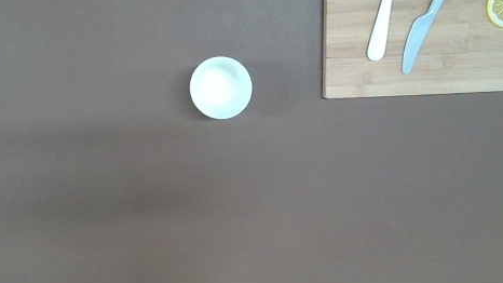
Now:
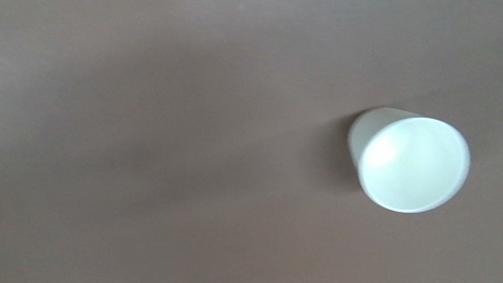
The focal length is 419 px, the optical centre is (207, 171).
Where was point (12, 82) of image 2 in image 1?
out of view
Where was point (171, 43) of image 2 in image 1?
out of view
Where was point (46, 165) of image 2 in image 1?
out of view
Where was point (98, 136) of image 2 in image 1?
[35, 41]
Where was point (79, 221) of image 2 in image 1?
[6, 101]
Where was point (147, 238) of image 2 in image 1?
[52, 124]
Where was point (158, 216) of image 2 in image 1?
[64, 109]
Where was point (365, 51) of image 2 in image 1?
[218, 26]
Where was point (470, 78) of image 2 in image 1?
[278, 59]
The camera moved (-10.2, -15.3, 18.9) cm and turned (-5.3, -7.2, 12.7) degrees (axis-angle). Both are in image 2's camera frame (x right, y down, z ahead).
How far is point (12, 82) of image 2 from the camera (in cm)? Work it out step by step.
Same point in image 1: out of view, so can't triangulate
Estimated depth ≈ 39.4 cm
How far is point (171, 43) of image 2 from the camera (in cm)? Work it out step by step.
Same point in image 1: out of view, so can't triangulate
Estimated depth ≈ 37.2 cm
